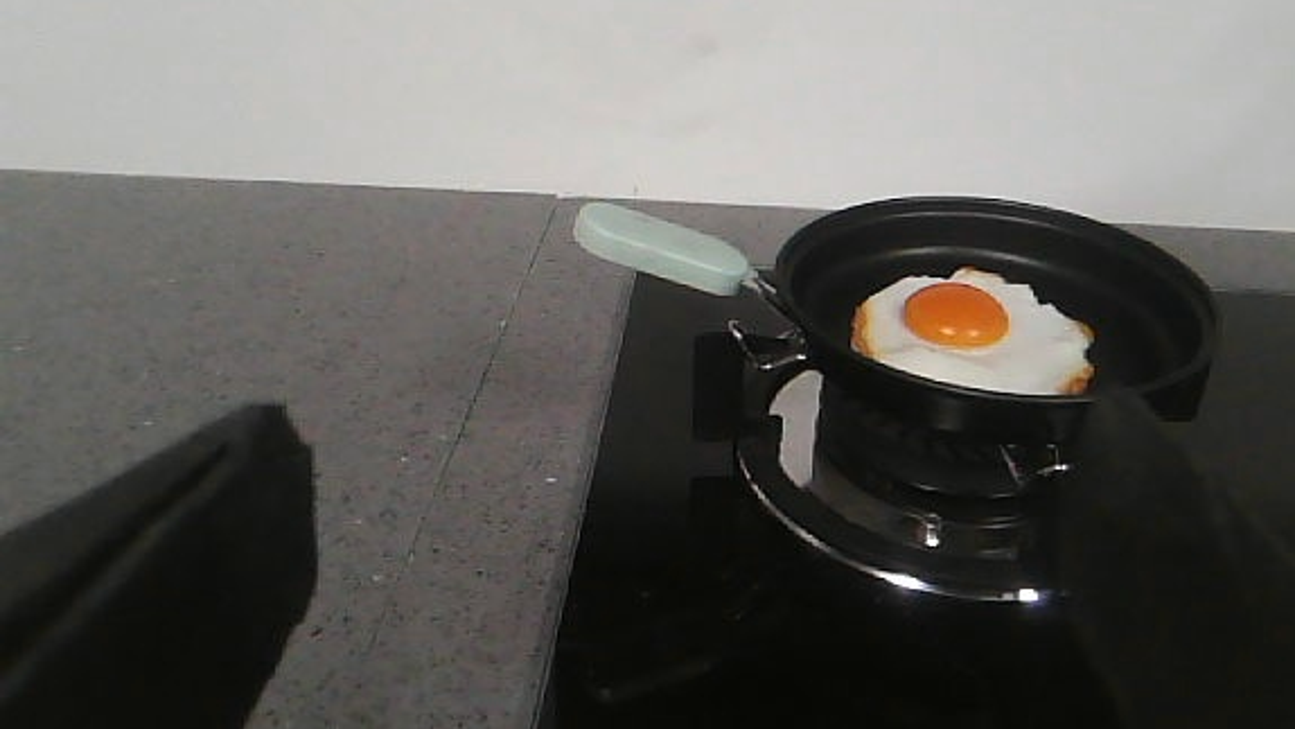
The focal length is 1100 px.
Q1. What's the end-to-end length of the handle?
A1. Roughly 67 millimetres at its longest.

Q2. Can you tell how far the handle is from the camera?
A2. Close to 391 millimetres.

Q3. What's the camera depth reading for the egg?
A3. About 414 millimetres.

